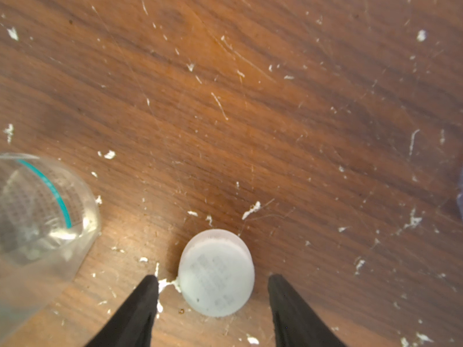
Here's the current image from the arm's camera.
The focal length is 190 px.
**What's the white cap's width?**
3.9 cm.

